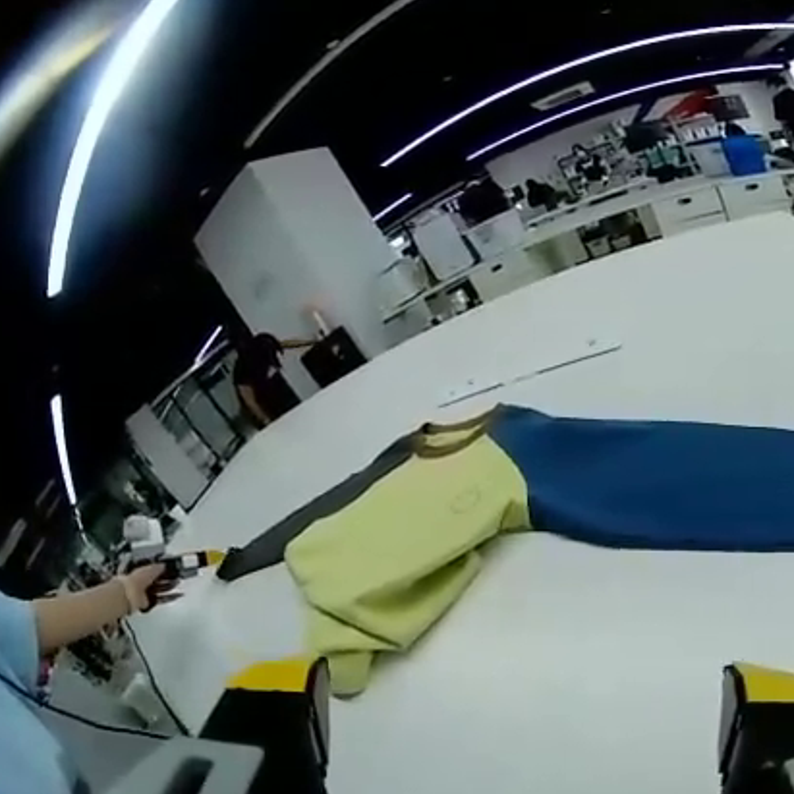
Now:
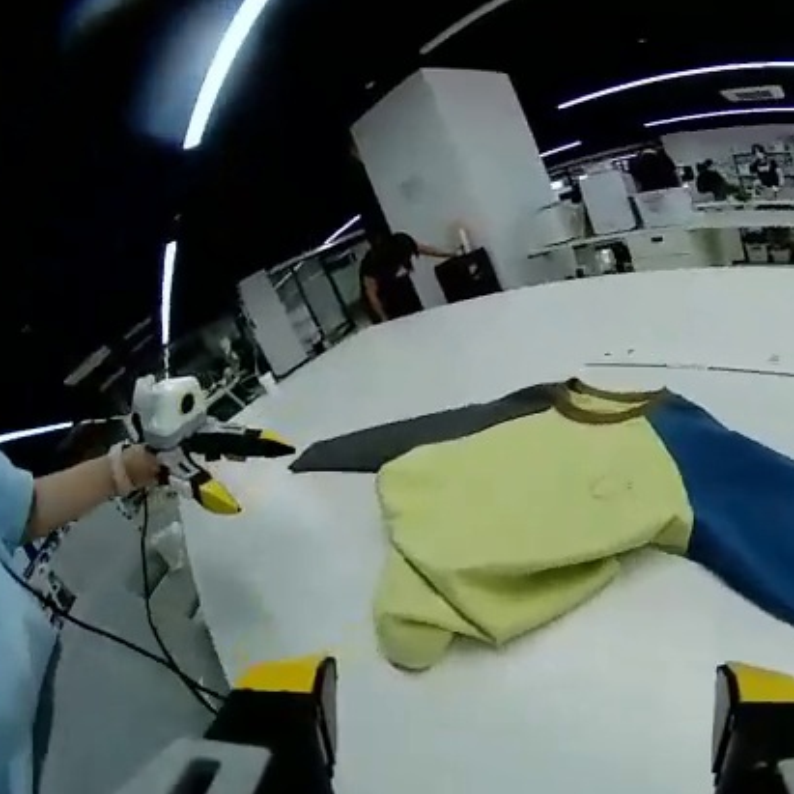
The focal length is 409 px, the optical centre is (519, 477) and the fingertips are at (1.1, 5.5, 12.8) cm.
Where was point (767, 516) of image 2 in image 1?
[596, 473]
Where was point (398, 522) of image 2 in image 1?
[310, 586]
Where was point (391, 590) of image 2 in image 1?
[315, 636]
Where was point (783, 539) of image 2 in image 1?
[612, 486]
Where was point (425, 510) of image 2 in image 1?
[328, 569]
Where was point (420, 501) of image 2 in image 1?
[323, 564]
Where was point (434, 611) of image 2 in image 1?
[351, 639]
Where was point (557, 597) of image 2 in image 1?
[439, 597]
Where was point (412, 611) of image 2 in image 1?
[334, 644]
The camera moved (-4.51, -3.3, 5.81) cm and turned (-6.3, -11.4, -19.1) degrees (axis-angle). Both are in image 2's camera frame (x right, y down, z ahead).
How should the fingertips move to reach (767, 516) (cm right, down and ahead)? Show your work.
In image 1: (596, 473)
Lens distortion: too large to triangulate
Estimated depth ≈ 24.5 cm
Right of the camera ≈ 17.2 cm
Down from the camera ≈ 2.7 cm
From the fingertips = (right, down, depth) − fingertips = (17.2, 2.7, 24.5) − (1.1, 5.5, 12.8) = (16.1, -2.8, 11.7) cm
If I closed now, would that point be between the fingertips? no
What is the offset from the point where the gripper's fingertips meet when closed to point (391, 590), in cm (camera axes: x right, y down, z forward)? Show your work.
In image 1: (315, 636)
Lens distortion: too large to triangulate
Estimated depth ≈ 26.4 cm
Right of the camera ≈ -8.8 cm
Down from the camera ≈ 7.7 cm
From the fingertips = (right, down, depth) − fingertips = (-8.8, 7.7, 26.4) − (1.1, 5.5, 12.8) = (-9.9, 2.2, 13.6) cm
If I closed now, would that point be between the fingertips? no
